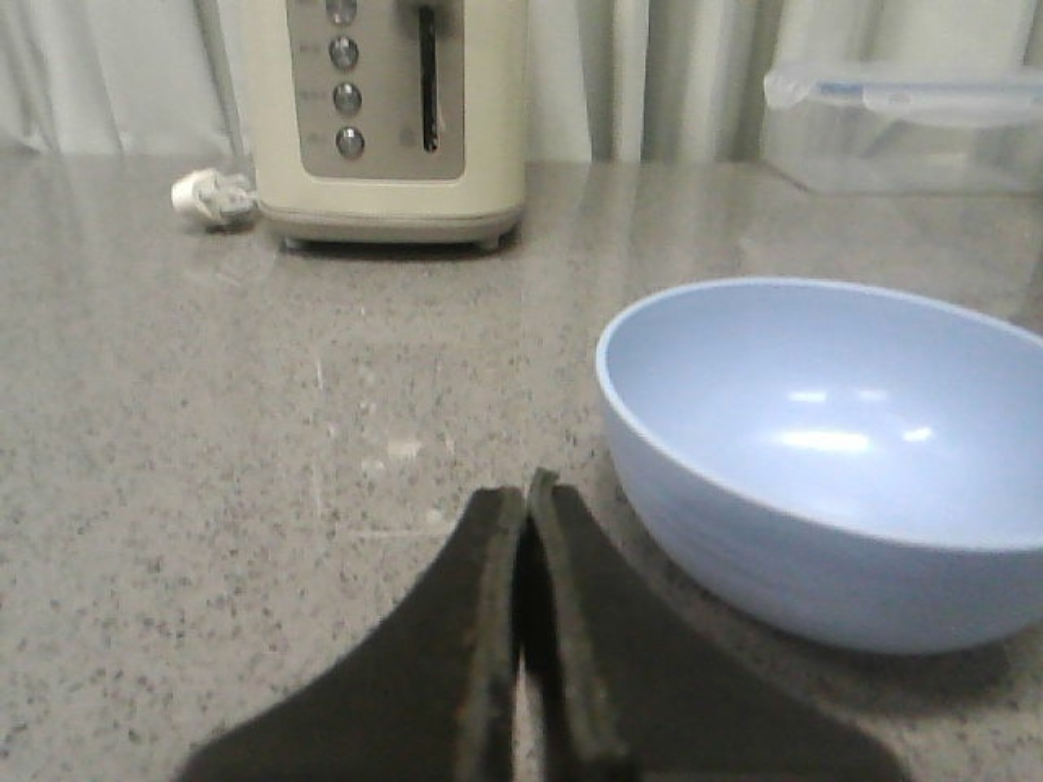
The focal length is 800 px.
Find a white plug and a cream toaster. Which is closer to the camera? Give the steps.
White plug: pixel (215, 199), depth ≈ 46.6 cm
Cream toaster: pixel (385, 114), depth ≈ 39.9 cm
Comparison: 39.9 < 46.6
Closer to the camera: cream toaster
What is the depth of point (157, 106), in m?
0.638
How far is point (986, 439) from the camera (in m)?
0.239
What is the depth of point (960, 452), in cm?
24.5
